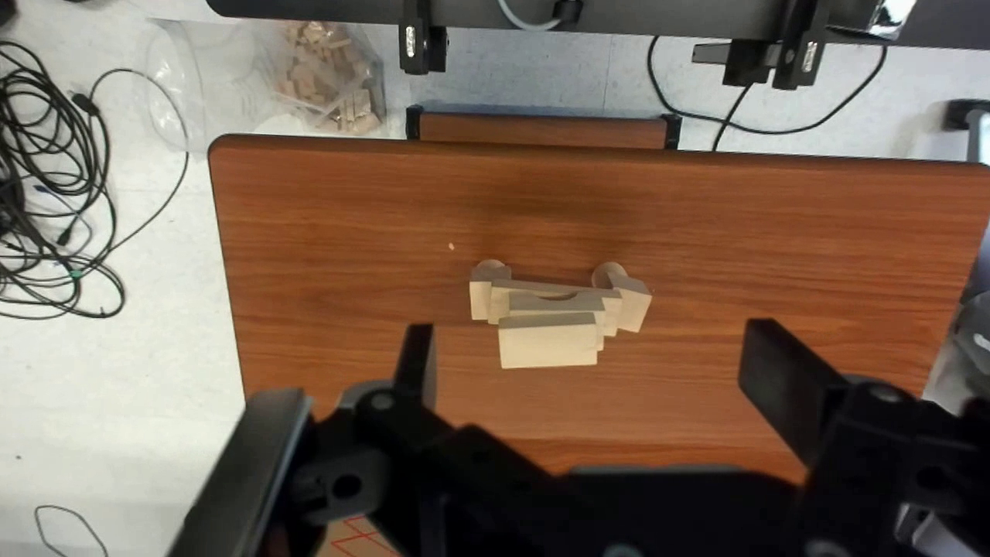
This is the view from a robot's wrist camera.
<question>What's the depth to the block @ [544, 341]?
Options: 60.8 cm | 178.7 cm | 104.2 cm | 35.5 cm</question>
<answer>35.5 cm</answer>
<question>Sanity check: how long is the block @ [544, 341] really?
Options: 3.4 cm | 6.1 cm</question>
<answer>6.1 cm</answer>
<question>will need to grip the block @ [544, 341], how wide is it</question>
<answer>3.3 cm.</answer>
